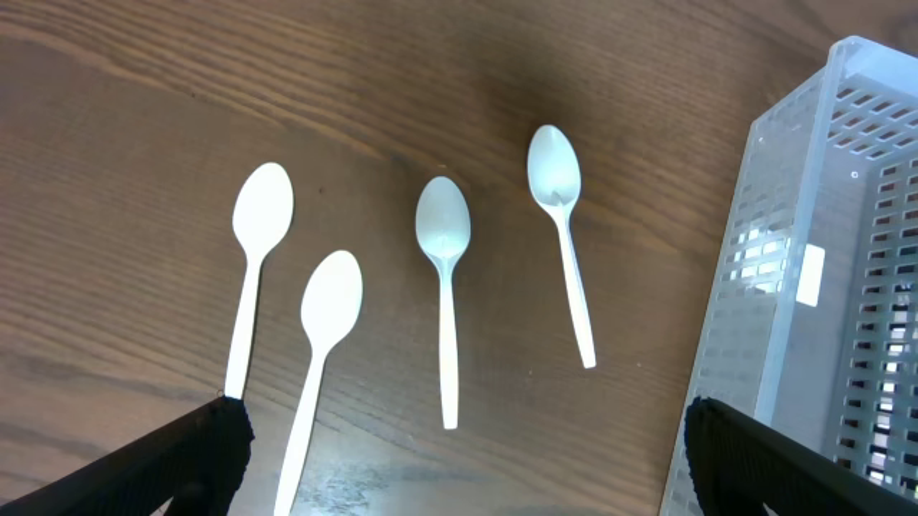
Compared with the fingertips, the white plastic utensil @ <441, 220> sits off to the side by 0.014 m left.
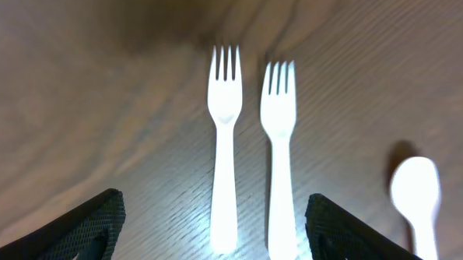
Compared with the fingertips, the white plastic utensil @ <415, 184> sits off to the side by 0.154 m right.
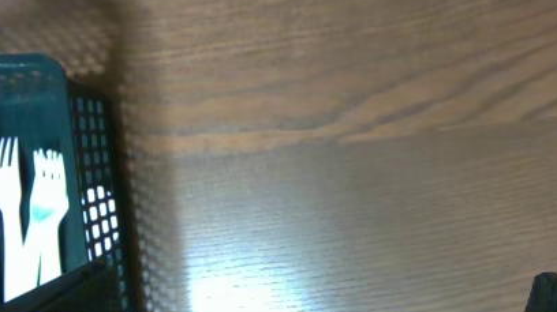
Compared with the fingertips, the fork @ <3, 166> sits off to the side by 0.246 m left.
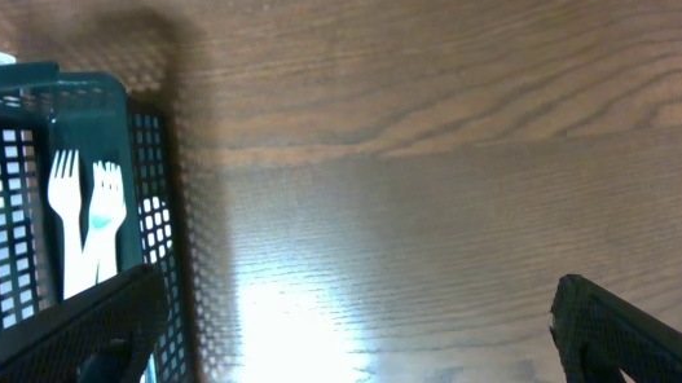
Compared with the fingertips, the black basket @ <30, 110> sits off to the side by 0.250 m left.
